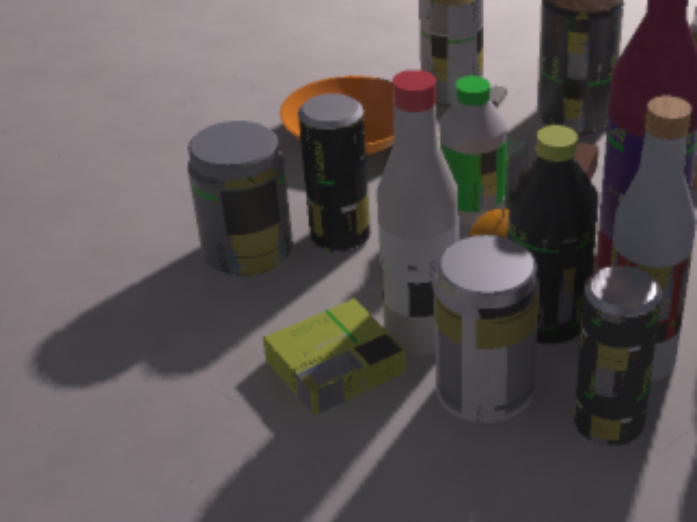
Prompt: Give me the depth of the bottle near x=415, y=214. (Unit: millimeters)
Response: 856 millimeters

Prompt: Which has the larger distance to the camera, point x=385, y=106 or point x=229, y=186?
Response: point x=385, y=106

Prompt: Give me the direct distance from the bottle near x=415, y=214 to point x=665, y=175. (Unit: millimeters)
Response: 183 millimeters

Prompt: distance camera point x=646, y=352
(Unit: millimeters)
Response: 791 millimeters

Prompt: What is the distance between the camera and point x=665, y=175 (millimeters)?
Response: 795 millimeters

Prompt: Could you estimate how far point x=346, y=479 is from the camera (millimeters)?
Response: 842 millimeters

